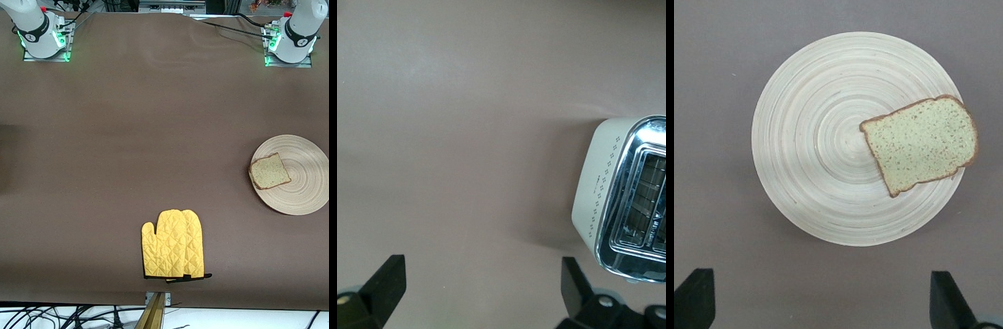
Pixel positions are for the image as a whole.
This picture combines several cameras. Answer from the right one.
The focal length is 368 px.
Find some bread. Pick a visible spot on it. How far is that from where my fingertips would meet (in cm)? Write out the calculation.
Where the fingertips would meet: pixel (824, 277), depth ≈ 16.4 cm
Bread: pixel (921, 144), depth ≈ 49.8 cm
Forward = object depth − fingertip depth = 49.8 − 16.4 = 33.4 cm
Right of the fingertips ≈ 11.1 cm
Down from the fingertips ≈ -5.4 cm
Distance = √(forward² + right² + down²) = √(33.4² + 11.1² + (-5.4)²) = 35.6 cm
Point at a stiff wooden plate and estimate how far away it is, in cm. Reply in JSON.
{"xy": [817, 144], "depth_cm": 53.3}
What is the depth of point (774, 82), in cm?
49.3
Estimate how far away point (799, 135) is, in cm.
52.6
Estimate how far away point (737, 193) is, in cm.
55.4
